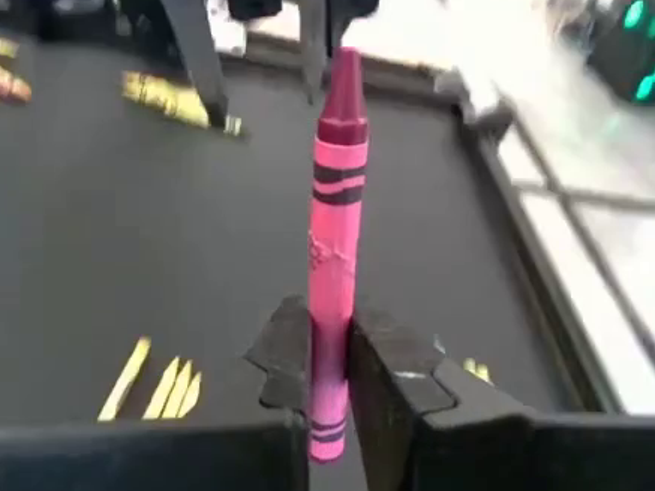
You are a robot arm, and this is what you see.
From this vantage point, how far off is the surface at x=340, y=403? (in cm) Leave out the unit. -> 10.0
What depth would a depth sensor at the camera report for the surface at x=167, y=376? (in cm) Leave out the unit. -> 30.5
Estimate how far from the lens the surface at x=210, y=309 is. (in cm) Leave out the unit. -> 35.1
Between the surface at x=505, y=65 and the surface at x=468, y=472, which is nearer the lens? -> surface at x=468, y=472
